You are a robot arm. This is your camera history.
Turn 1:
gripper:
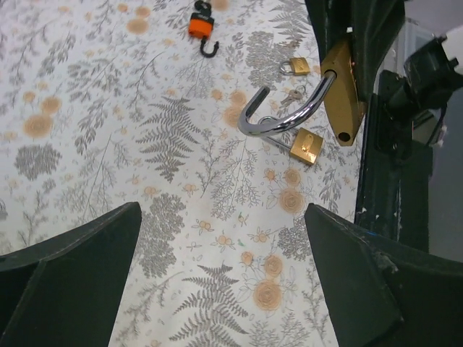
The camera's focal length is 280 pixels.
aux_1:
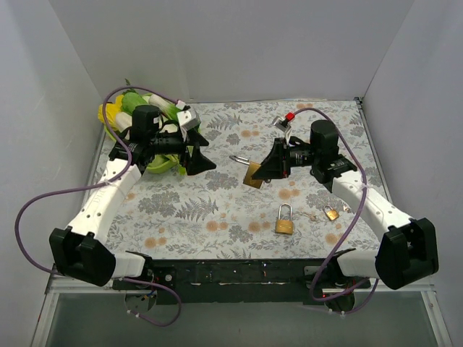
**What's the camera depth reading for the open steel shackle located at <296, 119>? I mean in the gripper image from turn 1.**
It's about 16.8 cm away.

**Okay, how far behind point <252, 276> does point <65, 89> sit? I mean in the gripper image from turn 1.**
The gap is 6.4 cm.

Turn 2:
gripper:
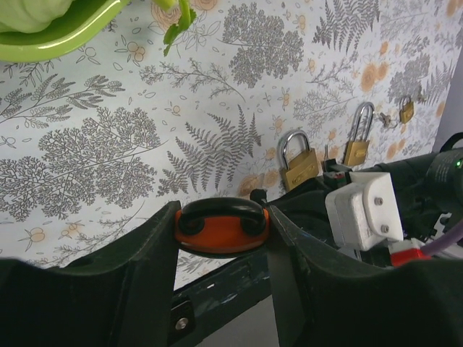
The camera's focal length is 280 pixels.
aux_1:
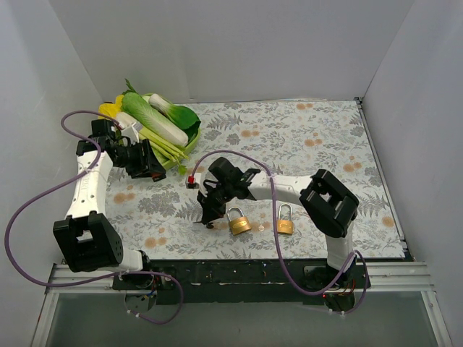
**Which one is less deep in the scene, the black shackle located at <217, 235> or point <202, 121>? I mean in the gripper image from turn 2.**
The black shackle located at <217, 235> is closer.

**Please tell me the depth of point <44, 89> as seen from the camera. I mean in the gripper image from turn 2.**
Approximately 22.8 cm.

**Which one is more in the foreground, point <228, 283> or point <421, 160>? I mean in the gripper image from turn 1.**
Point <228, 283> is closer to the camera.

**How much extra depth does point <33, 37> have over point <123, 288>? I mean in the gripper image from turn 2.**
It's 9.9 cm farther away.

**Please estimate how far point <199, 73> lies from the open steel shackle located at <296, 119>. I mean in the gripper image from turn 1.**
About 39.1 cm apart.

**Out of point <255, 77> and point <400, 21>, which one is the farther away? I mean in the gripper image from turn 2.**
Point <400, 21>, I'd say.

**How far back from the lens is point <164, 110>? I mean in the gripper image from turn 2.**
The depth is 29.2 cm.

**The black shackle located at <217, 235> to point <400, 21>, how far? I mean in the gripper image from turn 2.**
Approximately 54.6 cm.

